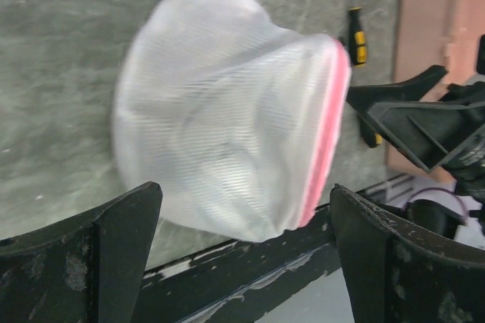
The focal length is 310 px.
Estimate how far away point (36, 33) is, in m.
0.19
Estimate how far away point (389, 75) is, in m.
0.59
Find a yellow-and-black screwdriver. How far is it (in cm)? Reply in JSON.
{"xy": [357, 40], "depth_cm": 45.2}
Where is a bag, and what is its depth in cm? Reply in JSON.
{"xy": [233, 85], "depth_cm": 19.7}
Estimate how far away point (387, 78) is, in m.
0.59
